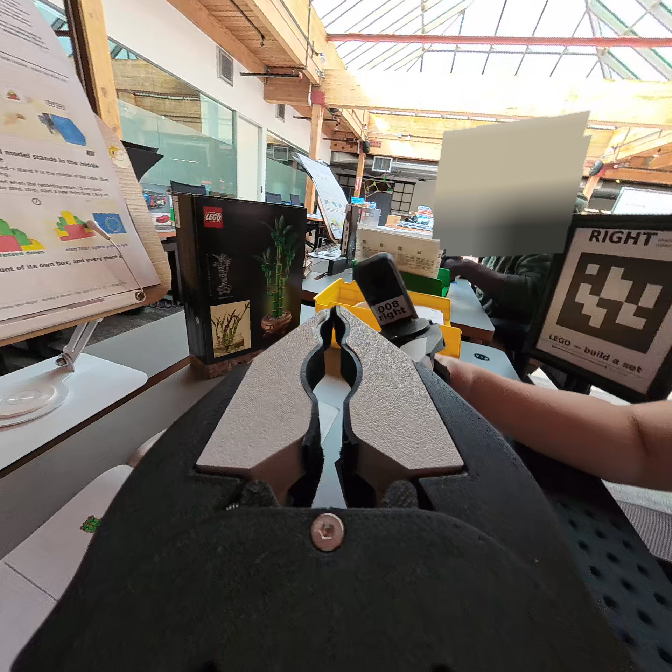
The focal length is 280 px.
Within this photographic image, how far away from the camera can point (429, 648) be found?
1.51 inches

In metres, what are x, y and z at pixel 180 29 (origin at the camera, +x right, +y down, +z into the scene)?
(-2.229, -4.375, 4.030)

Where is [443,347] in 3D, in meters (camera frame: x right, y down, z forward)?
(0.095, 0.010, 0.250)

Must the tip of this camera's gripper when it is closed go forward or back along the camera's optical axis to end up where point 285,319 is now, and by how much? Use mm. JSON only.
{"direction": "forward", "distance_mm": 367}

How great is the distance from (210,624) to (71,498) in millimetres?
330

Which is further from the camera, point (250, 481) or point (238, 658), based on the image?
point (250, 481)

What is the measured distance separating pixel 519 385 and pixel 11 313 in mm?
546

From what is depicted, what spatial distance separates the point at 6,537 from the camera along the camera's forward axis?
0.224 meters

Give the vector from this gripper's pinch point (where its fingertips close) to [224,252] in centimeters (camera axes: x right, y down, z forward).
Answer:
(-15.4, -10.2, 23.7)

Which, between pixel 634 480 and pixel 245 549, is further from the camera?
pixel 634 480

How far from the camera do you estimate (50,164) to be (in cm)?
29.1

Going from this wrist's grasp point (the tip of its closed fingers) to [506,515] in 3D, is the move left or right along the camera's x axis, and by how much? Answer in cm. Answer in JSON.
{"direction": "right", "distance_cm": 3.4}

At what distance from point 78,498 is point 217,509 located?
30.1 centimetres

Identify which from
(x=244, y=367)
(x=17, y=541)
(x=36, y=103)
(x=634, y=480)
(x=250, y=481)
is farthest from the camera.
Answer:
(x=634, y=480)

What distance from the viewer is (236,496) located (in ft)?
0.196

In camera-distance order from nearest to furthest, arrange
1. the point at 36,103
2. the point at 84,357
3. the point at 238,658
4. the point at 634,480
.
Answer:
the point at 238,658
the point at 36,103
the point at 634,480
the point at 84,357

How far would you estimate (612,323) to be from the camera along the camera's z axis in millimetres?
516

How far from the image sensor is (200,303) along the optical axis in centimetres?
39.5

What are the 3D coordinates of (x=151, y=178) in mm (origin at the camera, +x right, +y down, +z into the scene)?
(-2756, -2348, 4208)

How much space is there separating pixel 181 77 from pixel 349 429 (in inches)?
241.68

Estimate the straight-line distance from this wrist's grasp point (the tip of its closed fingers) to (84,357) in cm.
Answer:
49.8

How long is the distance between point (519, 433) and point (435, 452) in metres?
0.370

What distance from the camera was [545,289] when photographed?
2.030 feet

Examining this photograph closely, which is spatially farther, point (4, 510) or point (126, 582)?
point (4, 510)

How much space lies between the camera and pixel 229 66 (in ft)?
16.376

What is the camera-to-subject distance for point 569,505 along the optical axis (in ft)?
0.964

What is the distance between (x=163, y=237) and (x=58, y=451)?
1.824m
